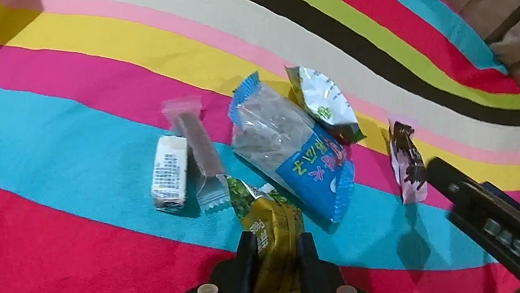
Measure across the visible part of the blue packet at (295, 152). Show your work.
True span ≈ 8.7 cm
Edge pixels: (231, 102), (350, 196)
Span in the image = √((350 - 231)² + (196 - 102)²) = 152 px
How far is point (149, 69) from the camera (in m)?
0.158
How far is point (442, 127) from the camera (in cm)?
31.3
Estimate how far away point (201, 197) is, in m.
0.131
